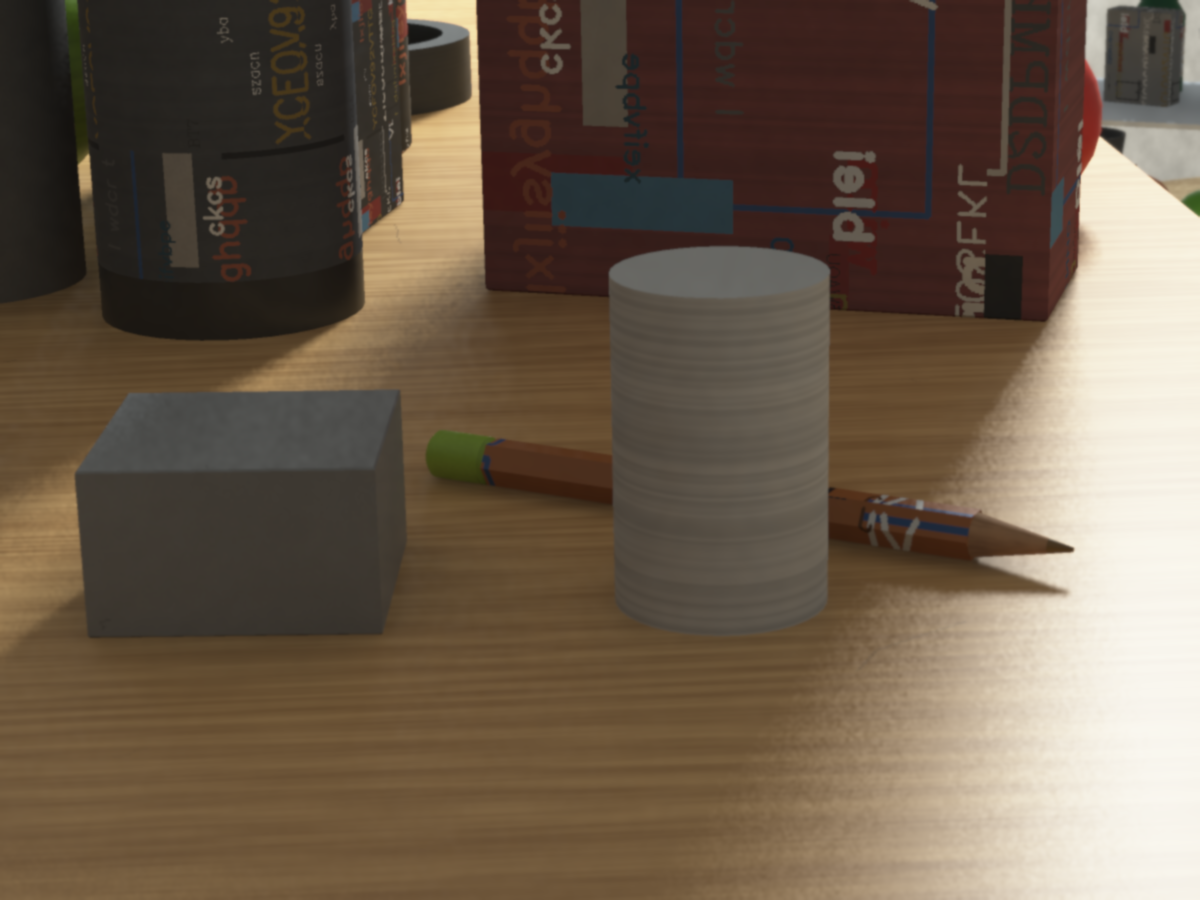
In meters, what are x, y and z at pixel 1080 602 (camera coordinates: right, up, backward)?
(0.086, -0.027, -0.471)

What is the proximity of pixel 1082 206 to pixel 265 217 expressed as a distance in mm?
267

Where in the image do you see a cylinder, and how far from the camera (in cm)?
[720,438], 44.8 cm

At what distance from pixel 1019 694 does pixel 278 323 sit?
283 mm

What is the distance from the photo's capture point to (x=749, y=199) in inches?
26.49

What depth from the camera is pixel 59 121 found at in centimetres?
70.4

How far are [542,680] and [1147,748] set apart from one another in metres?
0.101

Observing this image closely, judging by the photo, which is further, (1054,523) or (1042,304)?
(1042,304)

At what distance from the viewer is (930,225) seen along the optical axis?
661 mm

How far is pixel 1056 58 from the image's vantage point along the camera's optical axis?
0.639m

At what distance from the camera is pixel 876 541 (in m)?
0.499

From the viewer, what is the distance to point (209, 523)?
1.498 feet

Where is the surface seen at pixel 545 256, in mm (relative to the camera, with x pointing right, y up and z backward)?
(-14, 51, -694)

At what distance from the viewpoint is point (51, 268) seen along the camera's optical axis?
70.8cm

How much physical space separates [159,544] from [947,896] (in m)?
0.163

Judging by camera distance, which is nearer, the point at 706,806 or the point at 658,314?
the point at 706,806

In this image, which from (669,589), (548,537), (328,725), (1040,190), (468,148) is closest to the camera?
(328,725)

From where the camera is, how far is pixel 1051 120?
0.644 m
